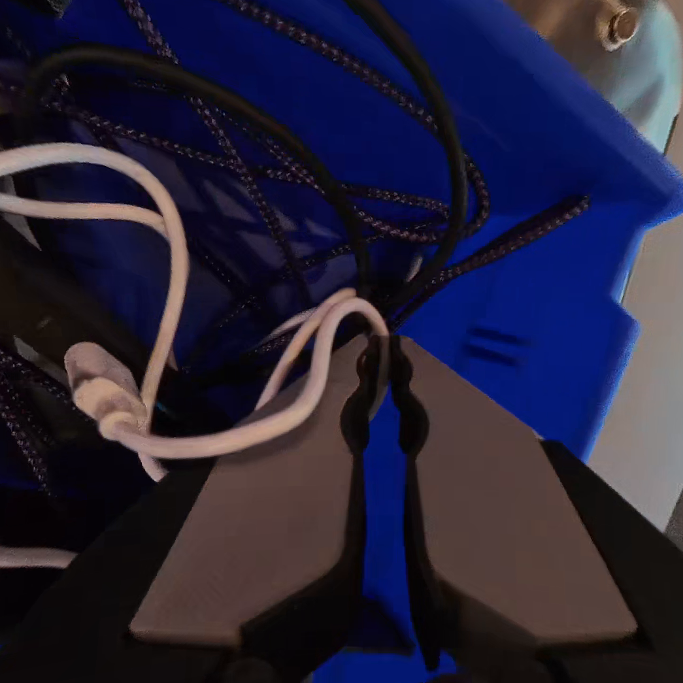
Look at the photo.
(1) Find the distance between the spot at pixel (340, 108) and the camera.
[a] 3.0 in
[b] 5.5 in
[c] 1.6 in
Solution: b
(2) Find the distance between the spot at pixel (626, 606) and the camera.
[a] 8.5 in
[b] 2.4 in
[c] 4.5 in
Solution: b
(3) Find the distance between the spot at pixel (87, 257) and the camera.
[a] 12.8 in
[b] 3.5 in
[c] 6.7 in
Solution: c
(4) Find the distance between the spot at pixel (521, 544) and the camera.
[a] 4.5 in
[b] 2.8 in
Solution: b
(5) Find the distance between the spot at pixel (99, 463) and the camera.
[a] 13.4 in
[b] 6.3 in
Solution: b
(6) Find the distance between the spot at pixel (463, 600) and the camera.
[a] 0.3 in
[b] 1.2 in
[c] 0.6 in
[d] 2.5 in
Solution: d
